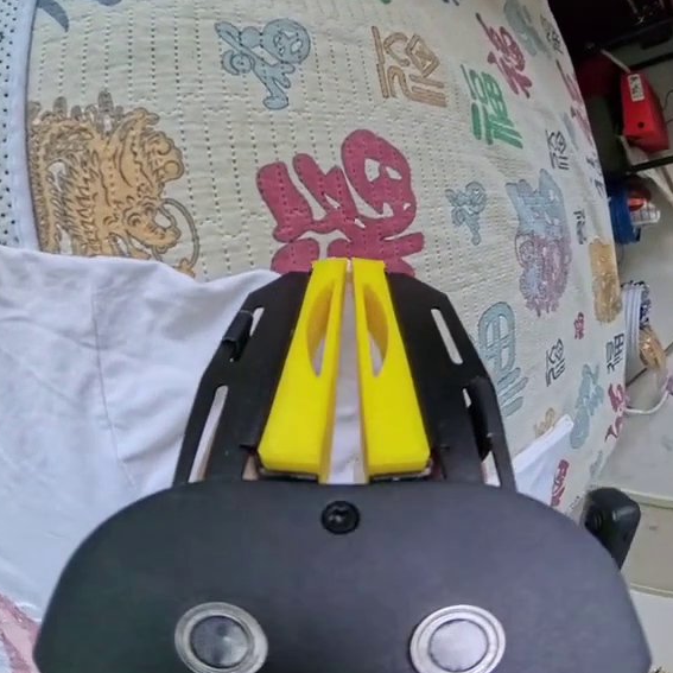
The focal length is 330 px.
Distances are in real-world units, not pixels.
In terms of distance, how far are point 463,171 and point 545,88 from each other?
366mm

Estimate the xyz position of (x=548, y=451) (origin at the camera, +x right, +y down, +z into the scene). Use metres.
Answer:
(0.308, 0.187, 0.432)

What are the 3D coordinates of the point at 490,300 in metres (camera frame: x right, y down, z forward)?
(0.174, -0.035, 0.352)

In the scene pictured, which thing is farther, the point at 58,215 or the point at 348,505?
the point at 58,215

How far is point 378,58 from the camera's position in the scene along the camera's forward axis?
229 mm

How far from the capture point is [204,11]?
15.0 cm

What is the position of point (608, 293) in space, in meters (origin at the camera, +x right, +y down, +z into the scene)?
(0.612, -0.062, 0.600)

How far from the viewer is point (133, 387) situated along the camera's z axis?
7.39 inches

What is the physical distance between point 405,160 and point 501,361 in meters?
0.26

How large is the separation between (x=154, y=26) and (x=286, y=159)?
140mm

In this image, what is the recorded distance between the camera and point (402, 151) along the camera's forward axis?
260 millimetres

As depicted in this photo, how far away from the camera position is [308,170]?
21.9cm

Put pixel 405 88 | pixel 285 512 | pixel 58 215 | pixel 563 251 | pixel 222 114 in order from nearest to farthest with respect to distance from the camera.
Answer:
1. pixel 285 512
2. pixel 58 215
3. pixel 222 114
4. pixel 405 88
5. pixel 563 251

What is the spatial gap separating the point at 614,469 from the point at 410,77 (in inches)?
113.06

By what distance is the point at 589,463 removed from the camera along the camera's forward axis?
64.5 centimetres

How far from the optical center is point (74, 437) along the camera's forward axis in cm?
16.7

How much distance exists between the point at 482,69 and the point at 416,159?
21.1cm

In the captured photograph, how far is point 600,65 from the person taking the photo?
0.82 meters

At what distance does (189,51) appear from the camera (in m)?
0.16

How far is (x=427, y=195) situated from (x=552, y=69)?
21.42 inches

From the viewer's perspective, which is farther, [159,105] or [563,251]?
[563,251]

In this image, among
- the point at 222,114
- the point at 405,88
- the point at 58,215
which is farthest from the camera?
the point at 405,88

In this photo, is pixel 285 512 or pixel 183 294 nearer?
pixel 285 512
